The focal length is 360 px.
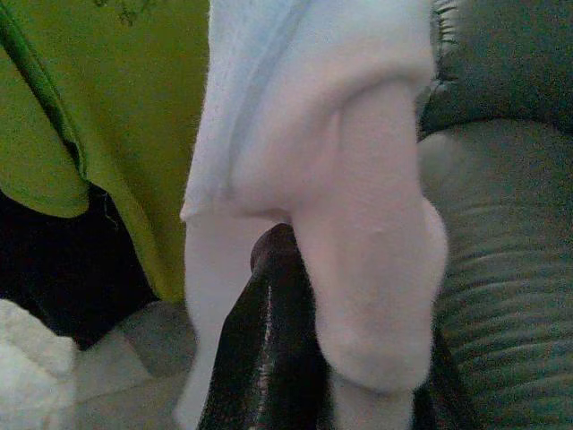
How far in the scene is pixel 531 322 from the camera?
0.356 metres

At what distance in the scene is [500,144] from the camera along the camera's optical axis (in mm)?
458

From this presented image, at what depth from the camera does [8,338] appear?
68.2 centimetres

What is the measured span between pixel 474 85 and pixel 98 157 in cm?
44.5

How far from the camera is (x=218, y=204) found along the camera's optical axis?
7.0 centimetres

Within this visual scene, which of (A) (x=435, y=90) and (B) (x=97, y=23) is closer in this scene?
(B) (x=97, y=23)

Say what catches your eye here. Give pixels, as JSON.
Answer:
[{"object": "draped white shirt", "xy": [358, 206]}]

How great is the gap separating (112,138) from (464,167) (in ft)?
1.360

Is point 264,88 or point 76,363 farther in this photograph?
point 76,363

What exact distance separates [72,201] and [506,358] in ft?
1.461

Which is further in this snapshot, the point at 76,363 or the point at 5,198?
the point at 76,363

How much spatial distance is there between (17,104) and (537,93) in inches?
22.00

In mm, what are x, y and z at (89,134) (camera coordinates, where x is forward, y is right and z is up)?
(306, -167, 66)

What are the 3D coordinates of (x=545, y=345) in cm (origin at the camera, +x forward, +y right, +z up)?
(34.2, 25.1, -12.8)

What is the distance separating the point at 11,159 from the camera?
0.904 ft

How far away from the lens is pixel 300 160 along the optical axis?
0.058 meters

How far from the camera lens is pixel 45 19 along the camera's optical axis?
0.244 m

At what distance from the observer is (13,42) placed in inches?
9.26
